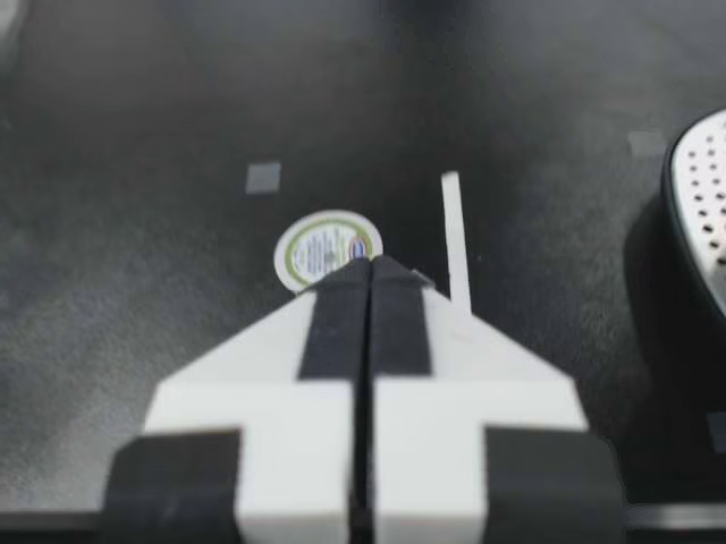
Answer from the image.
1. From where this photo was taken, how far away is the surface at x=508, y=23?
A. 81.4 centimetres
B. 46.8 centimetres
B. 46.8 centimetres
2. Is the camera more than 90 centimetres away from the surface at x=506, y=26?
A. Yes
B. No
B. No
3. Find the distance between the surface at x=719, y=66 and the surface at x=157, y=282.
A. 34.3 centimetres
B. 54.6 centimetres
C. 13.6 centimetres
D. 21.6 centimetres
A. 34.3 centimetres
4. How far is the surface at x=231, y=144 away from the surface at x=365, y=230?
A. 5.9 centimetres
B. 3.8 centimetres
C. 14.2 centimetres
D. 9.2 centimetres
C. 14.2 centimetres
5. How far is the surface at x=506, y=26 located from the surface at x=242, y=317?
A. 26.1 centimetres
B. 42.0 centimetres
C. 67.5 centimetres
A. 26.1 centimetres
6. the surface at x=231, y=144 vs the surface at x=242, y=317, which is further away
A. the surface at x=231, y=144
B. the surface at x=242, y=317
A. the surface at x=231, y=144
